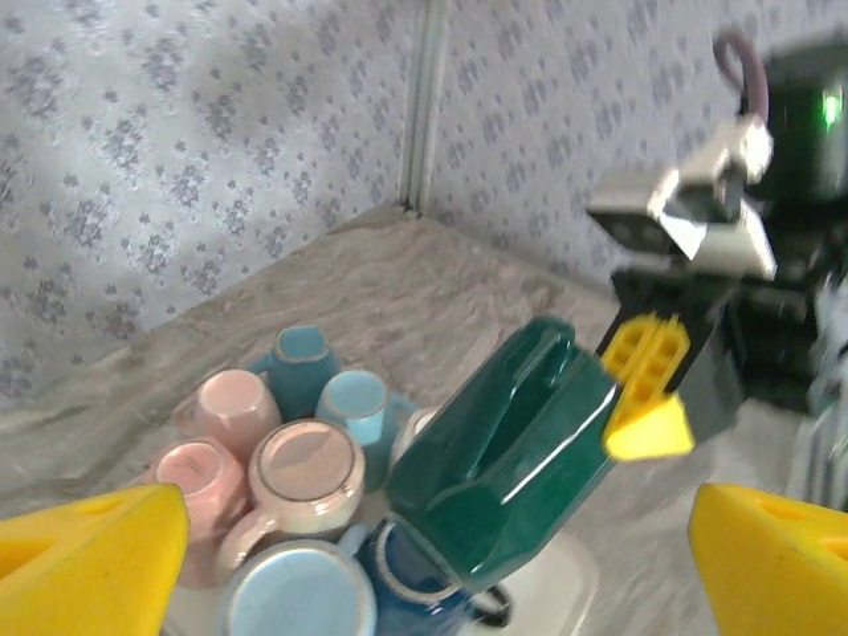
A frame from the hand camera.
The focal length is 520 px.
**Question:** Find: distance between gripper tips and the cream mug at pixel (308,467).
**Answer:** 317mm

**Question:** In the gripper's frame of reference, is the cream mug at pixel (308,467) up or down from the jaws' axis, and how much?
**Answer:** 195mm down

